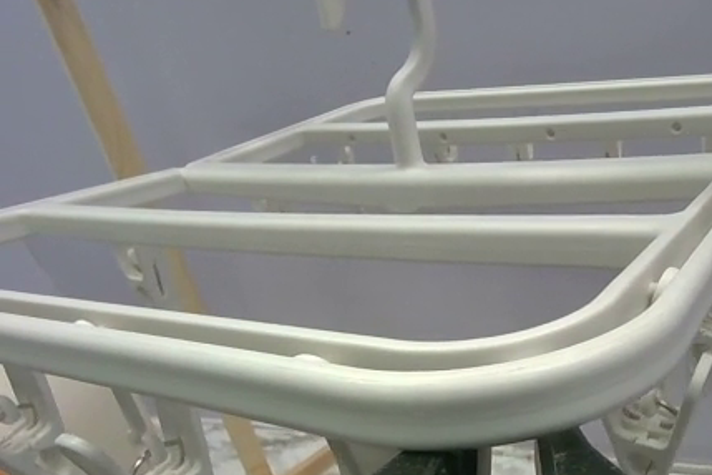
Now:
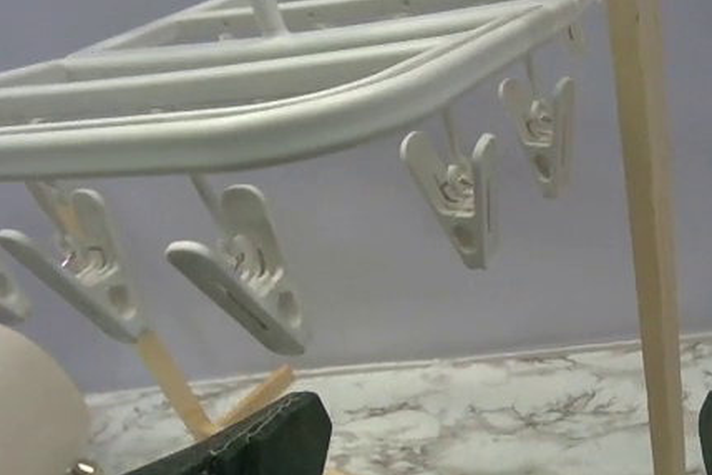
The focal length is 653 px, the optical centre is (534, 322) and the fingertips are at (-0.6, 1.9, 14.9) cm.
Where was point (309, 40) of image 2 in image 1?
[446, 179]
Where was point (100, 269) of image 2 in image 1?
[177, 469]
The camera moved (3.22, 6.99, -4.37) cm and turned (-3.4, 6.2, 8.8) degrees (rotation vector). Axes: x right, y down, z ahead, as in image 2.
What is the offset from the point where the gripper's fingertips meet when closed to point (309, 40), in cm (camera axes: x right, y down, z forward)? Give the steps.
Match in image 1: (446, 179)
Lens distortion: small
Corrected for the turn = (446, 179) rotated by (3.4, -6.2, -8.8) degrees = (346, 156)
Disparity in y = 156 − 40 = 116 px
Pixels from centre = 156 − 322 = -166 px
Depth = (focal length × move down − pixels from centre × move ahead) / disparity = (653 × 6.99 − (-166) × (-4.37)) / 116 = (4564.47 − 725.42) / 116 = 3839.05 / 116 = 33.1 cm
Right of the camera = (x − centre x) × depth / focal length = (309 − 534) × 33.1 / 653 = -11.4 cm
Down from the camera = (y − centre y) × depth / focal length = (40 − 322) × 33.1 / 653 = -14.3 cm
Offset = (right, down, depth) − fingertips = (-11.4, -14.3, 33.1) − (-0.6, 1.9, 14.9) = (-10.8, -16.2, 18.2) cm
Between the fingers? no
